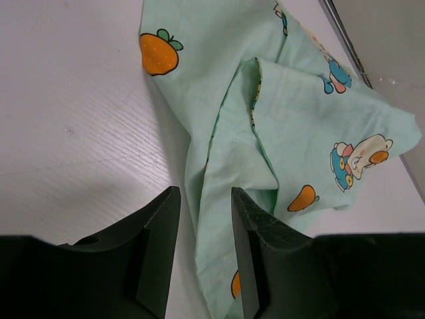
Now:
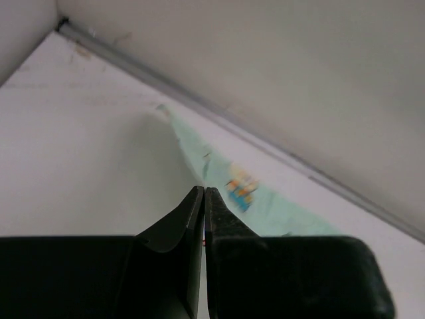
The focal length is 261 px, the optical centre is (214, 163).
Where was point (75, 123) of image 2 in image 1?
out of view
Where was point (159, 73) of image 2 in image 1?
out of view
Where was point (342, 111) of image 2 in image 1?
out of view
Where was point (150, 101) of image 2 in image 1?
out of view
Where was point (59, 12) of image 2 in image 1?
out of view
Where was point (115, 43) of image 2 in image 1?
out of view
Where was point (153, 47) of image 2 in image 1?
out of view
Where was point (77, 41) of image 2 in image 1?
out of view
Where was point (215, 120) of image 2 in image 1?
out of view
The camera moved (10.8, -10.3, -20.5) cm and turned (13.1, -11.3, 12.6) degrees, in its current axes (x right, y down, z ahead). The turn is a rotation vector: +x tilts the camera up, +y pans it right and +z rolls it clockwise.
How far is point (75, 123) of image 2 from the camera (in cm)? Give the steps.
Same point in image 1: out of view, so can't triangulate
Depth ≈ 41.8 cm
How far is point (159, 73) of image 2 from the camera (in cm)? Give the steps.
Same point in image 1: out of view, so can't triangulate
Depth ≈ 51.0 cm
